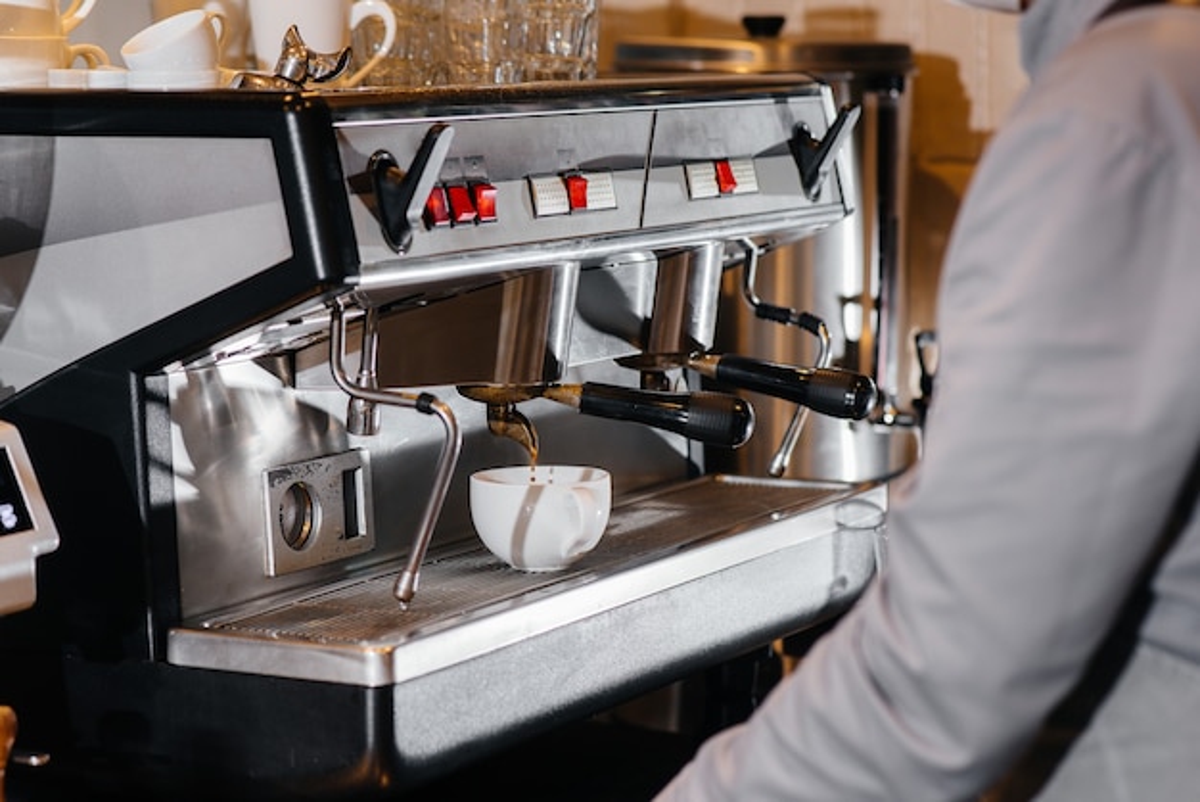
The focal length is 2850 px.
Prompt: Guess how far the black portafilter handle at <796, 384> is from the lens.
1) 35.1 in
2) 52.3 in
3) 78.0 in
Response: 3) 78.0 in

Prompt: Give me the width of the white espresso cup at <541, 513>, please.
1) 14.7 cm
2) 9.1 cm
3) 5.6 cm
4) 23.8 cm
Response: 2) 9.1 cm

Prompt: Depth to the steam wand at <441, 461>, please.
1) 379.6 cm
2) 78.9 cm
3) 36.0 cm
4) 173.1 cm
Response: 4) 173.1 cm

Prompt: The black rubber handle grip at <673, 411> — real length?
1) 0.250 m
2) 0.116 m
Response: 2) 0.116 m

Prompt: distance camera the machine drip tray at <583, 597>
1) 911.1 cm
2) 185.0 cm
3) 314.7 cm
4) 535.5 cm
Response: 2) 185.0 cm

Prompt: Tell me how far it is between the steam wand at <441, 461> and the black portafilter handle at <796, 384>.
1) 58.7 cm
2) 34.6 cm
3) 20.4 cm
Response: 2) 34.6 cm

